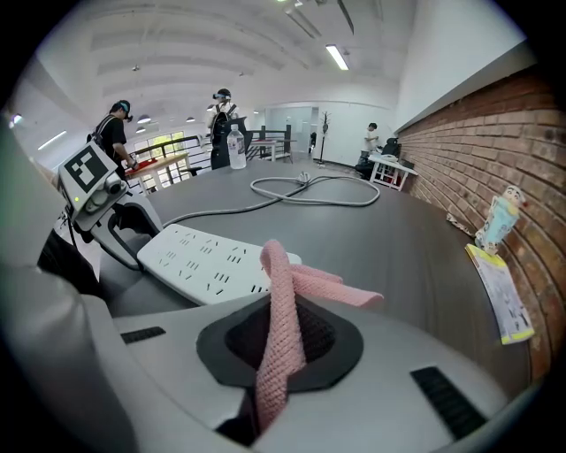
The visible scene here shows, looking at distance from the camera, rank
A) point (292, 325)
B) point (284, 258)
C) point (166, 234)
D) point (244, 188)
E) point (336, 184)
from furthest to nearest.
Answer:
point (336, 184) → point (244, 188) → point (166, 234) → point (284, 258) → point (292, 325)

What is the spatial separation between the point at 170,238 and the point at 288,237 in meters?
0.188

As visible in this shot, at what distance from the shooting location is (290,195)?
0.349m

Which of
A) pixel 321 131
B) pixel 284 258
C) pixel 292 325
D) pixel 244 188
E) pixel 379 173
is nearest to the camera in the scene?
pixel 292 325

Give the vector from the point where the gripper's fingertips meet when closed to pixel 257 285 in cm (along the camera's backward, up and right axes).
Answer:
(-1.3, -0.6, -1.9)

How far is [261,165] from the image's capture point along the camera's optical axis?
63.8 cm

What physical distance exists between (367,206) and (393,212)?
3.14 inches

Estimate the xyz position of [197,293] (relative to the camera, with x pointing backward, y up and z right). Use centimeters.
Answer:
(-10.7, -6.8, -8.5)

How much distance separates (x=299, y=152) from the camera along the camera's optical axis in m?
5.149

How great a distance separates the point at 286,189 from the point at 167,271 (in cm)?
34.0

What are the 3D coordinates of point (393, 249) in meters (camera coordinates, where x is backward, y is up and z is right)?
(-0.197, -0.047, 0.199)

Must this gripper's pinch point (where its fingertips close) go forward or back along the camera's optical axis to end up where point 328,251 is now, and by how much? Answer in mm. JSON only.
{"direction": "forward", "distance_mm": 90}

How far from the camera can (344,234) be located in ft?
0.750

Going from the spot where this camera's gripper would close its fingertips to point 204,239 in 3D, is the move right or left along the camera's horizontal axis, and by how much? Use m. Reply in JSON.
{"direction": "left", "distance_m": 0.104}

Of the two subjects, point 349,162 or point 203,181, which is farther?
point 349,162

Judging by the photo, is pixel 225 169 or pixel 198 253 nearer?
pixel 198 253

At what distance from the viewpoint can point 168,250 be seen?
14.3cm

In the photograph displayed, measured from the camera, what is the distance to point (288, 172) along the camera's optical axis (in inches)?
21.05

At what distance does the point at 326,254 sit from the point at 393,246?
14.1cm

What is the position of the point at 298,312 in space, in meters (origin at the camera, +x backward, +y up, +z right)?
(-0.079, -0.060, 0.009)

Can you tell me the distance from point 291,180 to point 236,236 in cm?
31.2

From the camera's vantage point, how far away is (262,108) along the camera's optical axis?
4559 millimetres

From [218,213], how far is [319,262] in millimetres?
230

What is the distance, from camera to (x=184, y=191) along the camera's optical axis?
0.387m

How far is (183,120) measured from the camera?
11.063 feet

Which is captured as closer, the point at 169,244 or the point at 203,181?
the point at 169,244

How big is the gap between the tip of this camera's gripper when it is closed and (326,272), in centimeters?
8.9
